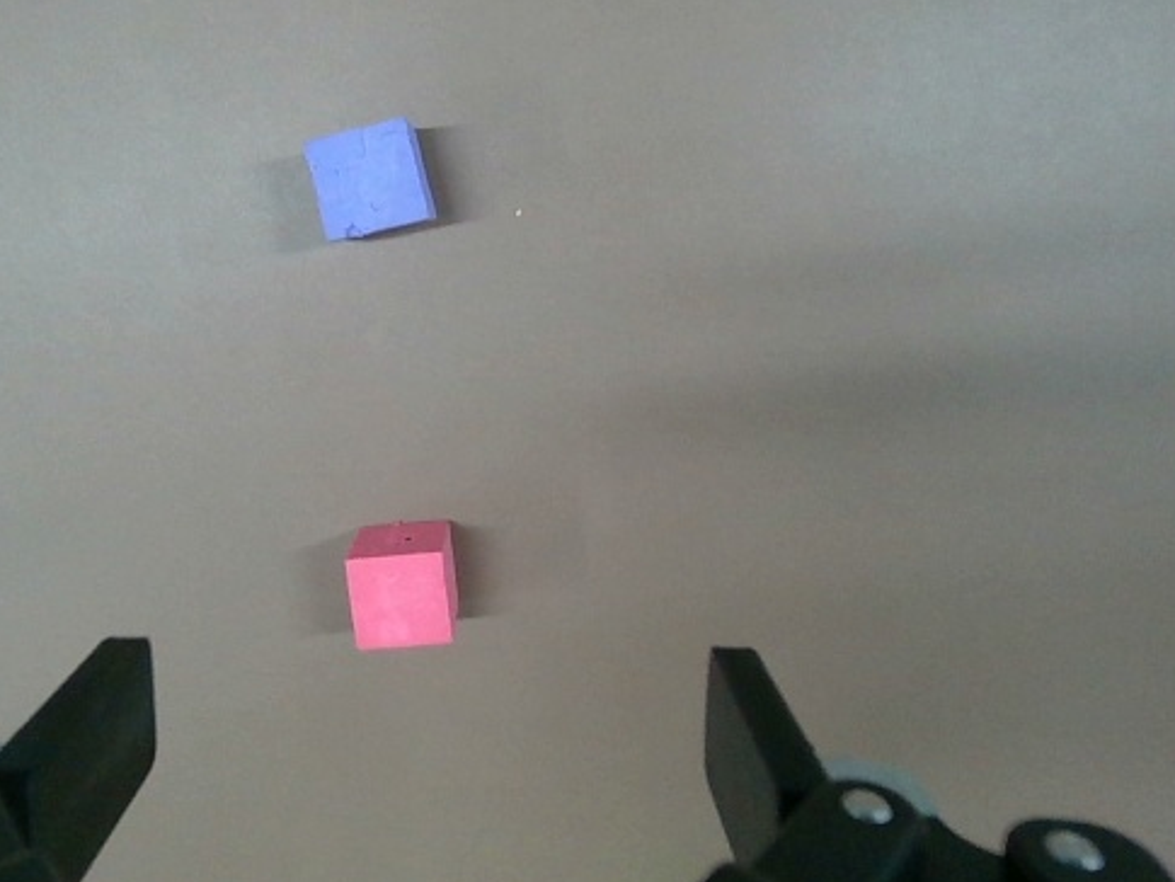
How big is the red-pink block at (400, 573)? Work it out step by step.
Actual span ≈ 7.5 cm
Edges: (397, 524), (406, 645)
Apparent span = √((406 - 397)² + (645 - 524)²) = 121 px
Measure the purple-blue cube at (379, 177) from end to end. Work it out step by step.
Actual span ≈ 6.3 cm
Edges: (317, 193), (423, 167)
Apparent span = √((423 - 317)² + (193 - 167)²) = 109 px
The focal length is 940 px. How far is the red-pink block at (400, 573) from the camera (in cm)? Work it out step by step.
Depth = focal length × actual span / apparent span = 940 × 7.5 / 121 = 58.3 cm
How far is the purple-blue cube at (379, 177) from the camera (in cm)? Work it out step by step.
Depth = focal length × actual span / apparent span = 940 × 6.3 / 109 = 54.3 cm
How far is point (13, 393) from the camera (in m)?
0.620
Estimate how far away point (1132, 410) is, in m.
0.605
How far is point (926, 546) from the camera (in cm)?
62.0
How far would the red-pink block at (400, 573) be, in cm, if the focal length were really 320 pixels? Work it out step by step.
Depth = focal length × actual span / apparent span = 320 × 7.5 / 121 = 19.8 cm
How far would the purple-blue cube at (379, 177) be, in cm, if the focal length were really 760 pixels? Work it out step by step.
Depth = focal length × actual span / apparent span = 760 × 6.3 / 109 = 43.9 cm
